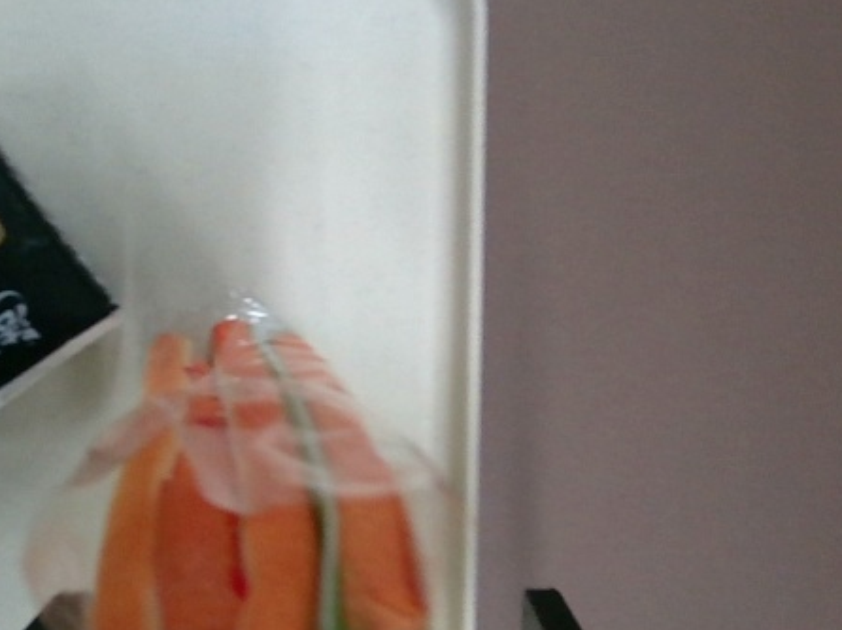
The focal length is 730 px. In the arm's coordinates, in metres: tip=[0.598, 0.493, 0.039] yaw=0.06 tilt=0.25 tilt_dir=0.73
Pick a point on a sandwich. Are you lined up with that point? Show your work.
Sandwich: at (250, 536)
Going straight down, the gripper lands at: (315, 597)
Error right in the picture: about -0.015 m
Error up in the picture: about 0.024 m
Picture right, in the arm's axes = (cos(yaw), sin(yaw)) = (cos(0.06), sin(0.06)) = (0.998, 0.060)
Picture up, in the arm's axes = (-sin(yaw), cos(yaw)) = (-0.060, 0.998)
Move = error right * picture right + error up * picture up = -0.015 * (0.998, 0.060) + 0.024 * (-0.060, 0.998) = (-0.016, 0.023) m
Target = tip + move = (0.598, 0.493) + (-0.016, 0.023) = (0.582, 0.516) m
Length of the move = sqrt((-0.016)^2 + 0.023^2) = 0.028 m
Lined up (within 0.02 m)? 0.028 >= 0.02, so no
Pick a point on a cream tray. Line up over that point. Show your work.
Cream tray: at (221, 82)
Going straight down, the gripper lands at: (315, 597)
Error right in the picture: about -0.018 m
Error up in the picture: about 0.129 m
Picture right, in the arm's axes = (cos(yaw), sin(yaw)) = (cos(0.06), sin(0.06)) = (0.998, 0.060)
Picture up, in the arm's axes = (-sin(yaw), cos(yaw)) = (-0.060, 0.998)
Move = error right * picture right + error up * picture up = -0.018 * (0.998, 0.060) + 0.129 * (-0.060, 0.998) = (-0.026, 0.128) m
Target = tip + move = (0.598, 0.493) + (-0.026, 0.128) = (0.572, 0.621) m
Length of the move = sqrt((-0.026)^2 + 0.128^2) = 0.131 m
Lined up already (within 0.02 m)? 0.131 >= 0.02, so no
